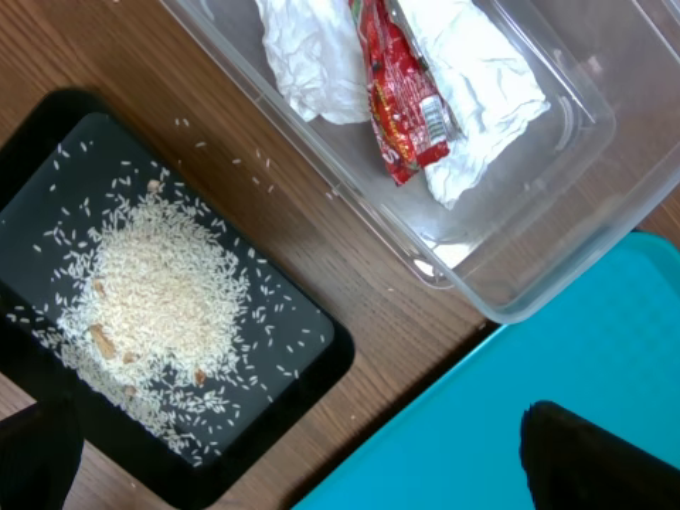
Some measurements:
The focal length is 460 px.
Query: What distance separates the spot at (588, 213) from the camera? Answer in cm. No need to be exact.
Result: The depth is 36 cm.
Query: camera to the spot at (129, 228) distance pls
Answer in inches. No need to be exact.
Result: Roughly 13 in from the viewpoint.
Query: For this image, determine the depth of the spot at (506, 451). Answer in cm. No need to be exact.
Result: It's roughly 40 cm from the lens.
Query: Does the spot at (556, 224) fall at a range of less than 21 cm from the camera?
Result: no
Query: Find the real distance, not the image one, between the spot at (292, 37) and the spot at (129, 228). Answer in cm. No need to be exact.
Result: About 18 cm.
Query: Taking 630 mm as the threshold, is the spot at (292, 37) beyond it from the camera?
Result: no
